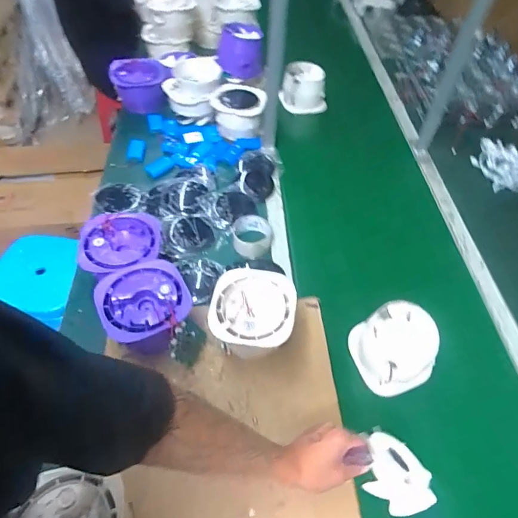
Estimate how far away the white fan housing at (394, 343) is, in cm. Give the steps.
Edge pixels: (394, 300), (393, 396)
Real size ≈ 17.4 cm
Size in the image = √((394 - 393)² + (396 - 300)²) = 96 px
Focal length ≈ 390 px
Depth = focal length · real size / size in the image = 390 · 17.4 / 96 = 70.7 cm
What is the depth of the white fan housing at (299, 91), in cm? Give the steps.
Edge pixels: (302, 61), (302, 115)
Real size ≈ 17.4 cm
Size in the image = 115 - 61 = 54 px
Depth = focal length · real size / size in the image = 390 · 17.4 / 54 = 125.7 cm
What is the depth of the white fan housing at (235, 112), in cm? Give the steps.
Edge pixels: (234, 83), (234, 140)
Real size ≈ 16.0 cm
Size in the image = 140 - 83 = 57 px
Depth = focal length · real size / size in the image = 390 · 16.0 / 57 = 109.5 cm
